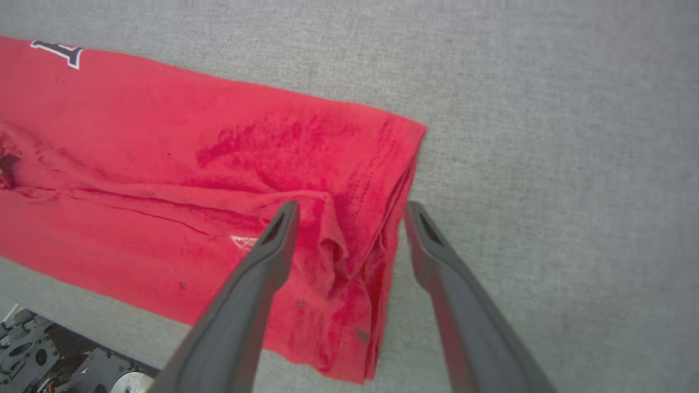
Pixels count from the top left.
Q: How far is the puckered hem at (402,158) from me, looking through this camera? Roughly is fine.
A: The depth is 14 centimeters.
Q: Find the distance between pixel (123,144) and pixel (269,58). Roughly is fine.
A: Approximately 11 centimeters.
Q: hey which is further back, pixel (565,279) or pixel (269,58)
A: Pixel (269,58), I'd say.
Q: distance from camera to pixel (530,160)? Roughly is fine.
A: Pixel (530,160) sits about 14 centimeters away.
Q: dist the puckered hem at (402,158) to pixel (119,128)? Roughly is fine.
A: They're about 17 centimeters apart.
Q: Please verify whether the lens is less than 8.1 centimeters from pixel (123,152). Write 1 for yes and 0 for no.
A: 0
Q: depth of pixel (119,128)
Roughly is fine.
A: 16 centimeters or so.
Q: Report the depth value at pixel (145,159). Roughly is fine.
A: That's 16 centimeters.
